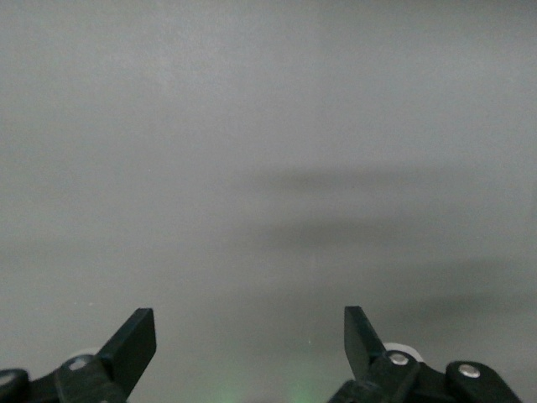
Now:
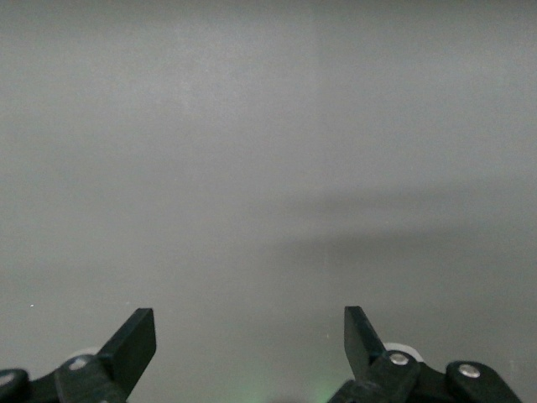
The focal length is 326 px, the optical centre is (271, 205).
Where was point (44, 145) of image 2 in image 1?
out of view
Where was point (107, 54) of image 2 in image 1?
[68, 14]
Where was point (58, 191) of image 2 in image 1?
[6, 176]
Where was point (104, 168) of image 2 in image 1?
[64, 152]
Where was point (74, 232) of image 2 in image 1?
[26, 224]
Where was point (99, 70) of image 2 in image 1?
[57, 33]
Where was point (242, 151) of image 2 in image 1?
[228, 142]
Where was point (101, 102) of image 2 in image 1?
[60, 74]
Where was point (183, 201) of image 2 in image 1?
[157, 195]
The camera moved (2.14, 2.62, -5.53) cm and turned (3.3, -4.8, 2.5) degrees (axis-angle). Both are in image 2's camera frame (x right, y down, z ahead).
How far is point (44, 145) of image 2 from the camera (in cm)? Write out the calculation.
In image 1: out of view, so can't triangulate
Depth by eye ≈ 54.6 cm
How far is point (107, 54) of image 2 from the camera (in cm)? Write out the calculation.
In image 1: (68, 14)
Lens distortion: small
Corrected for the turn = (68, 14) rotated by (-3.3, 4.8, -2.5) degrees = (102, 54)
Shift in x = 102 - 107 = -5 px, too small to triangulate
Depth by eye ≈ 50.9 cm
